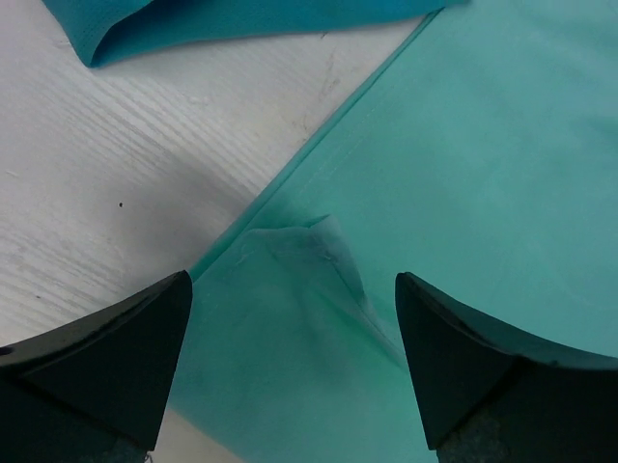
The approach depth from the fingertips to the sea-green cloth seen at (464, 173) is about 77 mm.
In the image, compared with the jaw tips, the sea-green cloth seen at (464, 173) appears higher.
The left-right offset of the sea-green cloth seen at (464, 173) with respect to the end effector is 90 mm to the right.
